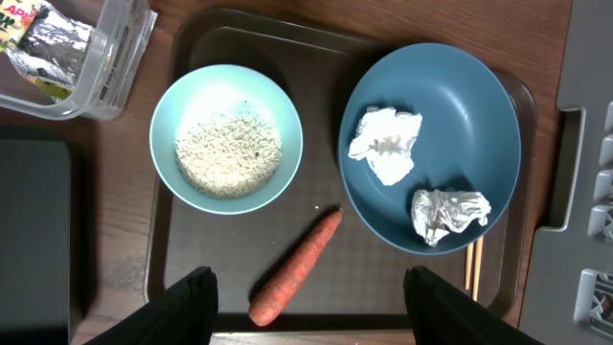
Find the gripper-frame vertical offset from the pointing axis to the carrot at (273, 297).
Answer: Down 15.4 centimeters
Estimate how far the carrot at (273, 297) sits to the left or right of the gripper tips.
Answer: Left 3.2 centimeters
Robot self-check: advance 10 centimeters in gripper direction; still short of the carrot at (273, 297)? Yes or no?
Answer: Yes
